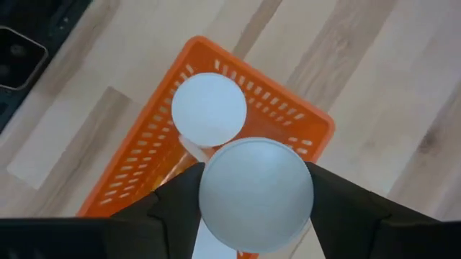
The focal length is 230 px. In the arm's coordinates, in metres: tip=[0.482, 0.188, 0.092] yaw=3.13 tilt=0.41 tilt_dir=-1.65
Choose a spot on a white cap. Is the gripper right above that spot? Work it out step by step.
White cap: at (256, 191)
Going straight down, the gripper lands at: (253, 170)
Gap right in the picture ~ -0.001 m
Gap up in the picture ~ -0.006 m
Picture right, in the arm's axes = (cos(yaw), sin(yaw)) = (cos(3.13), sin(3.13)) = (-1.000, 0.012)
Picture up, in the arm's axes = (-sin(yaw), cos(yaw)) = (-0.012, -1.000)
Move = gap right * picture right + gap up * picture up = -0.001 * (-1.000, 0.012) + (-0.006) * (-0.012, -1.000) = (0.001, 0.006) m
New position = tip + move = (0.482, 0.188) + (0.001, 0.006) = (0.483, 0.194) m
Distance to move = sqrt(0.001**2 + 0.006**2) = 0.006 m
Lined up (within 0.02 m)? 0.006 < 0.02, so yes
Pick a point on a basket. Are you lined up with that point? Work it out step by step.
Basket: at (151, 157)
Going straight down, the gripper lands at: (253, 170)
Gap right in the picture ~ -0.073 m
Gap up in the picture ~ -0.001 m
Picture right, in the arm's axes = (cos(yaw), sin(yaw)) = (cos(3.13), sin(3.13)) = (-1.000, 0.012)
Picture up, in the arm's axes = (-sin(yaw), cos(yaw)) = (-0.012, -1.000)
Move = gap right * picture right + gap up * picture up = -0.073 * (-1.000, 0.012) + (-0.001) * (-0.012, -1.000) = (0.073, 0.000) m
New position = tip + move = (0.482, 0.188) + (0.073, 0.000) = (0.555, 0.188) m
Distance to move = sqrt(0.073**2 + 0.000**2) = 0.073 m
Lined up (within 0.02 m)? 0.073 >= 0.02, so no
